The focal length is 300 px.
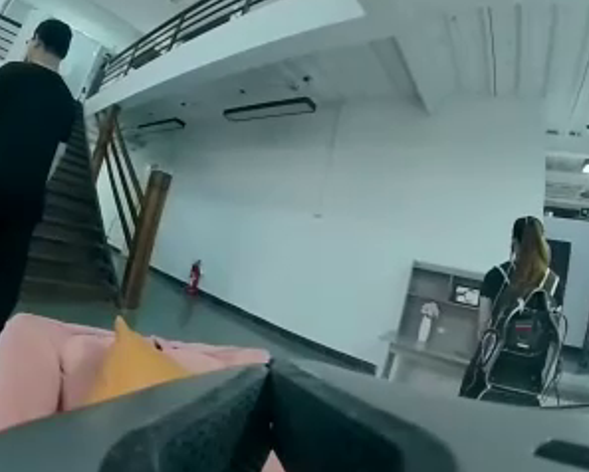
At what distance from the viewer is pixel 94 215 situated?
2800mm

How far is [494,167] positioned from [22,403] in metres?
2.92

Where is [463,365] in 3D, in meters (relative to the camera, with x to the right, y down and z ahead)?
(1.107, 0.853, 1.786)

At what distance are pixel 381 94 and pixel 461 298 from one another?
1.99 meters

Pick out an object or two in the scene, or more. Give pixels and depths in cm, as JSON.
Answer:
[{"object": "pink armchair", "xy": [44, 377], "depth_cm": 43.5}]

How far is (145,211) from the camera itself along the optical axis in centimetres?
236.8

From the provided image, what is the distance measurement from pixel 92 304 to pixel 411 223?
2748mm

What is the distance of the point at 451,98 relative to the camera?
2.46 metres

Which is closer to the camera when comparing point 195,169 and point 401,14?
point 401,14

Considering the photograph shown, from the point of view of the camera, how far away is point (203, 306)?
126.73 inches

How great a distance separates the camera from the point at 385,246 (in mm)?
2581

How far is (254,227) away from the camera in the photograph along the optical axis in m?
3.38

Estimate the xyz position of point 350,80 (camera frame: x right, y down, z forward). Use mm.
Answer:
(550, -1470, 2629)

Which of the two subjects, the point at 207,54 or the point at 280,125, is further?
the point at 280,125

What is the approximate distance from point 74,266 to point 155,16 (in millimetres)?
5538

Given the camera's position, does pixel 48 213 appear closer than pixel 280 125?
Yes

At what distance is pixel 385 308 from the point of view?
2.49 metres

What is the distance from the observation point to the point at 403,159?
8.595ft
